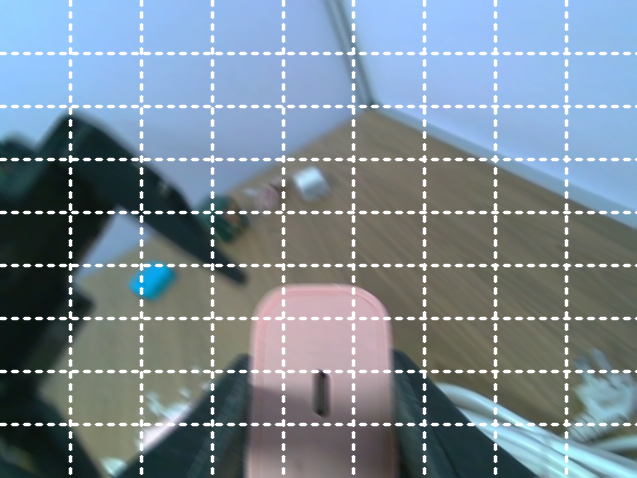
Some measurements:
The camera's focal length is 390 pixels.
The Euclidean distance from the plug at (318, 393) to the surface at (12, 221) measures 135 mm.
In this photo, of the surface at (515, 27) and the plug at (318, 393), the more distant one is the surface at (515, 27).
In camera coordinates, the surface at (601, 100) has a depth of 351 mm.
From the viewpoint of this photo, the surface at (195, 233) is 148 mm away.
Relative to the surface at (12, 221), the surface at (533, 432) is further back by 110 mm.
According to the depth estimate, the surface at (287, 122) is 785 mm from the camera.
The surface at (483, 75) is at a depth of 474 mm.
